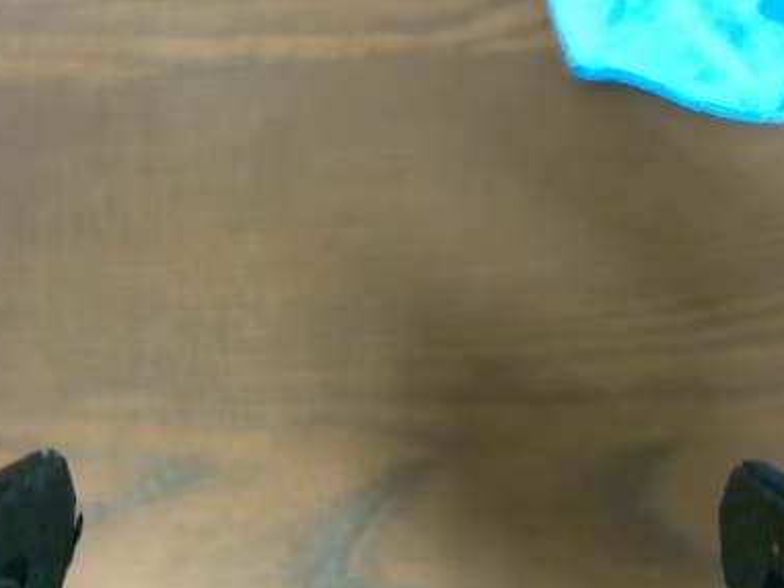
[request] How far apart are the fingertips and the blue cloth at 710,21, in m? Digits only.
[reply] 0.28
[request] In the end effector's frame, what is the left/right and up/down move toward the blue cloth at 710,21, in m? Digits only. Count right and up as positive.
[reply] (0.14, 0.05)
